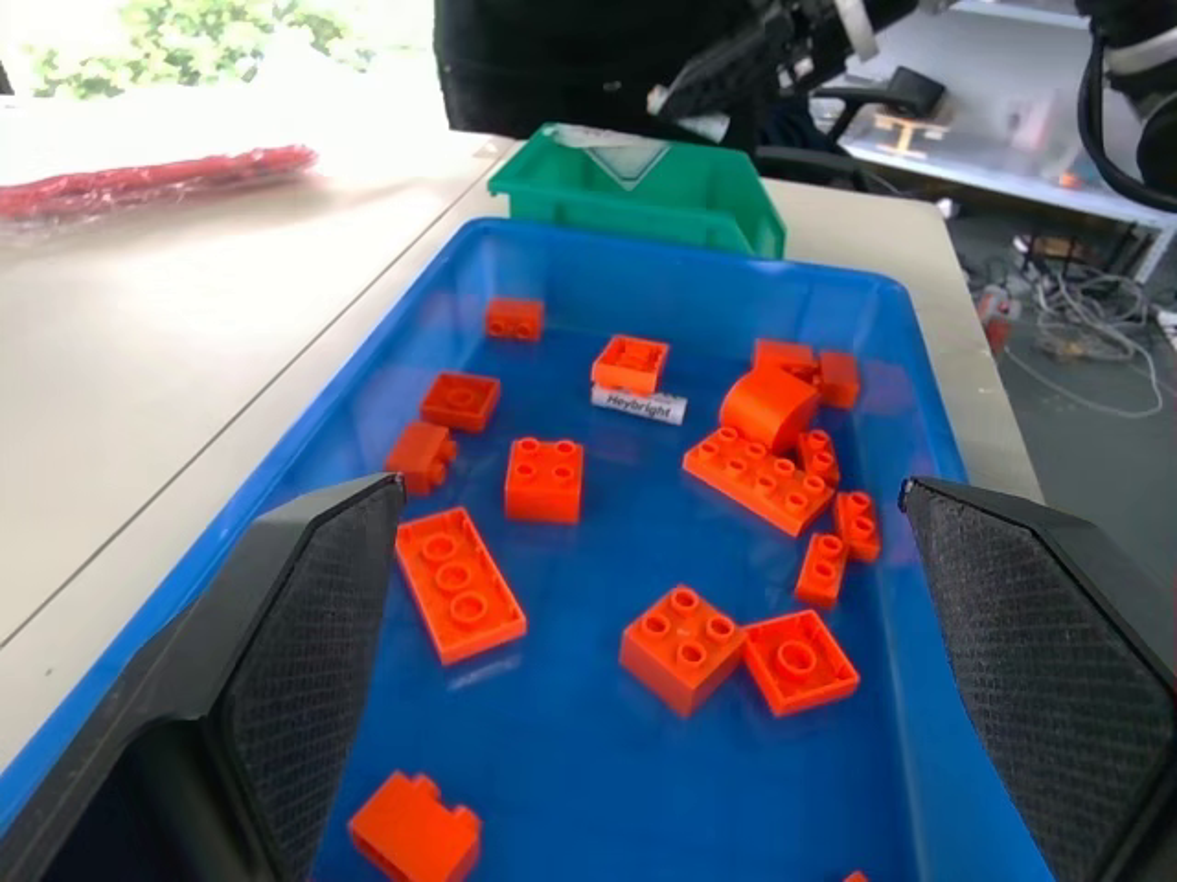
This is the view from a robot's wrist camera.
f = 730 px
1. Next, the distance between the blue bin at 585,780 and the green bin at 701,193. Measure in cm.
39.0
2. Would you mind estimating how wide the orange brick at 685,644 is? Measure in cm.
3.1
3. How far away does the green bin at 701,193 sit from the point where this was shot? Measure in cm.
48.2
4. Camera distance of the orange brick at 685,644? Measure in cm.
22.6
